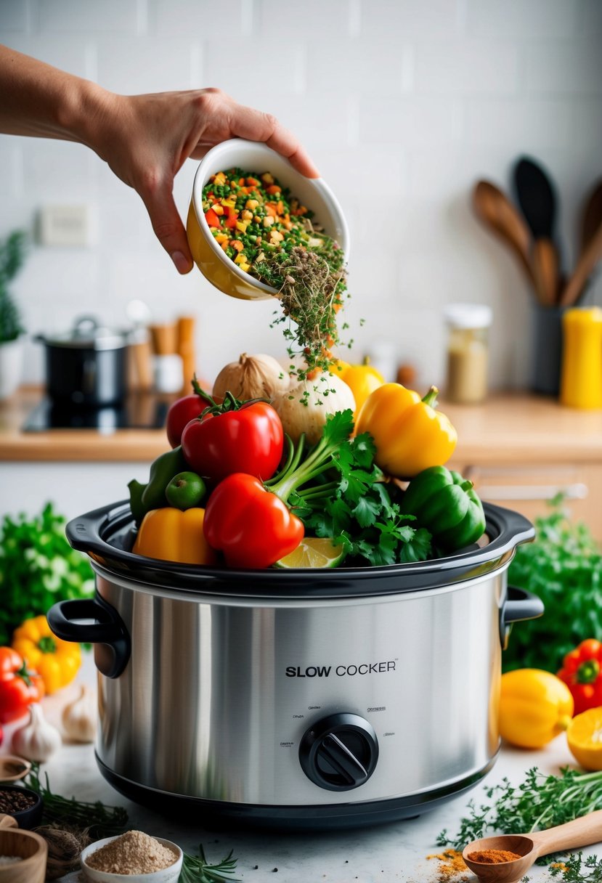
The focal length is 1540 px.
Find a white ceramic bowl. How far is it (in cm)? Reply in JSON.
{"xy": [287, 178], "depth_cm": 126.7}
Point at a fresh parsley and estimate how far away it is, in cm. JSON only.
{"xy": [351, 498], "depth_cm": 107.2}
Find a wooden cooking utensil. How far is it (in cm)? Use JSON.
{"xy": [504, 221], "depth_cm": 245.6}
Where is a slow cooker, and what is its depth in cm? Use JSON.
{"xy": [295, 679], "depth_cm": 100.8}
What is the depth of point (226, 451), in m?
1.077
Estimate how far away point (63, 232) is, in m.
2.435
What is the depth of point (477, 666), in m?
1.068
